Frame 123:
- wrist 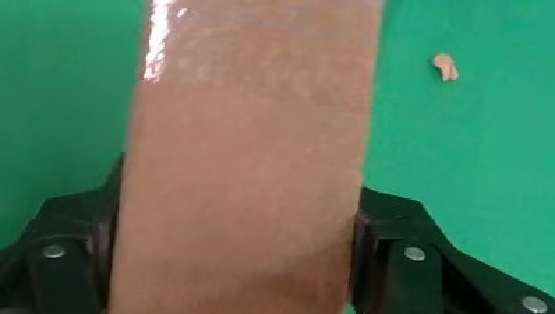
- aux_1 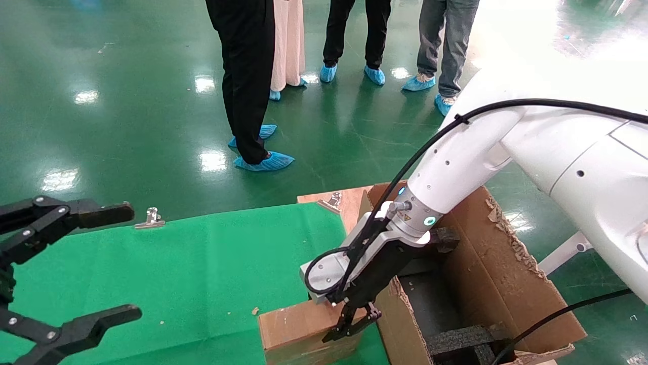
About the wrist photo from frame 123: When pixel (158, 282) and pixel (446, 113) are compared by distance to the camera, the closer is pixel (158, 282).
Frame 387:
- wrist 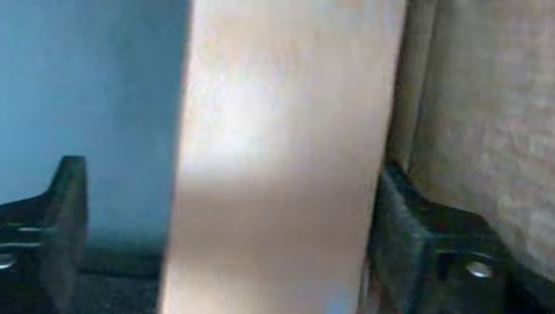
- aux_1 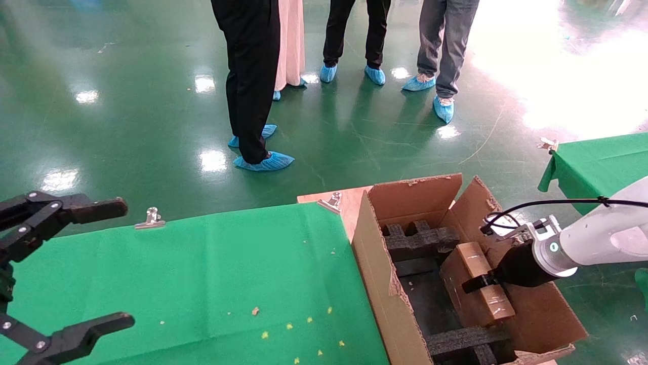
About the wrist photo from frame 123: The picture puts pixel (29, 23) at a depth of 14.4 inches.
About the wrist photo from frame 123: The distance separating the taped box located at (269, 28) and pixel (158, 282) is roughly 2.4 inches.
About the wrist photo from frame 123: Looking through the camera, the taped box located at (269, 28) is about 5.2 inches away.
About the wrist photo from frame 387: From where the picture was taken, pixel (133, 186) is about 11.4 inches away.
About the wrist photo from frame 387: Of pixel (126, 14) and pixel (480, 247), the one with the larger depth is pixel (126, 14).
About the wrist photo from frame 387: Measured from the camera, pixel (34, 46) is 10.3 inches away.
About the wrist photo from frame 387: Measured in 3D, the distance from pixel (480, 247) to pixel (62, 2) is 8.2 inches.
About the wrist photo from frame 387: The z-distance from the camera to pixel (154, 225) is 11.6 inches.
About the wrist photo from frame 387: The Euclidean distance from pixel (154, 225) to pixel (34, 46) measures 4.0 inches.
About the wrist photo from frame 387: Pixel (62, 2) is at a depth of 10.2 inches.
